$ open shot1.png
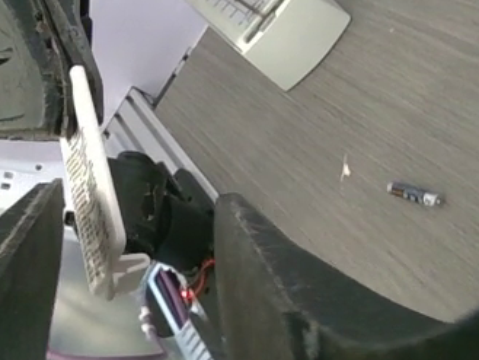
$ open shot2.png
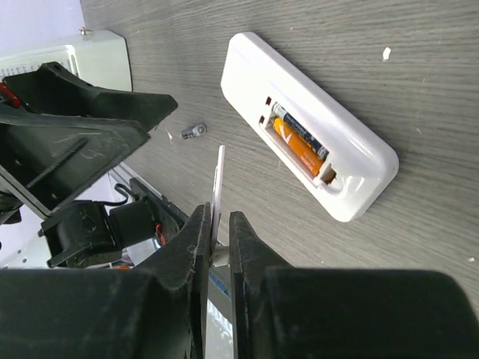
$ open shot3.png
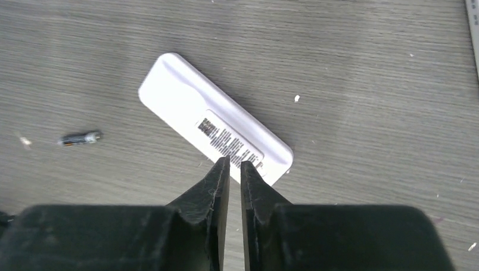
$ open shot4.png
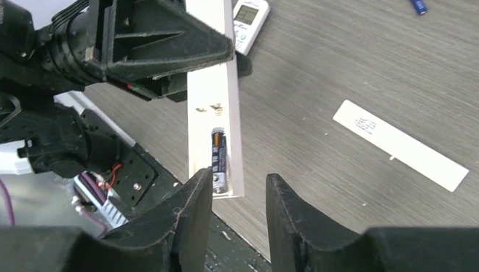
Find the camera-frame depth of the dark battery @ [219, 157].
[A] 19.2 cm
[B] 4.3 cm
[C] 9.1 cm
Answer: [A]
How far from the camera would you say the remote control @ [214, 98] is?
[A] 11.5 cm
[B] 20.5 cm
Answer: [B]
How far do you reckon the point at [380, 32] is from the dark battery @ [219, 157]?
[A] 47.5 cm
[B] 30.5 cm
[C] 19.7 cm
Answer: [B]
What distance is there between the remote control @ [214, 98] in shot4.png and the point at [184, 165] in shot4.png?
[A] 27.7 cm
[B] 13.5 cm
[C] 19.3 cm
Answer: [A]
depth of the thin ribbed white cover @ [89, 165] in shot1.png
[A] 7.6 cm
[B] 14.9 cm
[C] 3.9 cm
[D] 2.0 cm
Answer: [B]
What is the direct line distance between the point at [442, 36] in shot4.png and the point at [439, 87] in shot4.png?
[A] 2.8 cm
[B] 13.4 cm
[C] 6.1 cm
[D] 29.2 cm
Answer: [C]
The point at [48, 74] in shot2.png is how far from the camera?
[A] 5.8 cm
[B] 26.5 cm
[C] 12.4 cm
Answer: [B]
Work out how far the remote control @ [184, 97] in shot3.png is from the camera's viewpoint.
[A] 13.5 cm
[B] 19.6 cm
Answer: [B]
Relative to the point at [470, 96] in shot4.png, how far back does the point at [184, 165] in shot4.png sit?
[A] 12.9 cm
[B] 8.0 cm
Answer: [A]
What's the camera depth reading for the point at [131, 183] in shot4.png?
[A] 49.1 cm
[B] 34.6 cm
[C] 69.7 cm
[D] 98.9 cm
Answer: [A]
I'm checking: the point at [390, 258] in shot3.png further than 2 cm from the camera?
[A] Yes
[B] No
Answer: [A]
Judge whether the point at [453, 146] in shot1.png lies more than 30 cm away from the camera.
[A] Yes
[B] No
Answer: [A]
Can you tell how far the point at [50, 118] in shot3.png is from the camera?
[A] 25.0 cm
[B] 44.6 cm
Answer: [A]
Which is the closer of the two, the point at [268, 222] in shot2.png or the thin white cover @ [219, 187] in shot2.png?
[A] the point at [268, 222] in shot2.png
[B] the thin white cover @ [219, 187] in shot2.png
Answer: [B]
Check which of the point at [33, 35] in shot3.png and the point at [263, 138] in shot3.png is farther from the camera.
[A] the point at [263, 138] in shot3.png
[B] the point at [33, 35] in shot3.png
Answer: [B]
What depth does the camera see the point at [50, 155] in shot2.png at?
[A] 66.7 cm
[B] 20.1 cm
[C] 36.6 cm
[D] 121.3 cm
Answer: [B]
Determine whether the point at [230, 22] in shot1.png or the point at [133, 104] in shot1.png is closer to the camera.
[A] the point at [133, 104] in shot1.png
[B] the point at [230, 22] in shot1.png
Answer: [B]
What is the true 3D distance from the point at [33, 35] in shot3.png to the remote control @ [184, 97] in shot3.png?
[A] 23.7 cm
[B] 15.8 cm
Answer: [B]
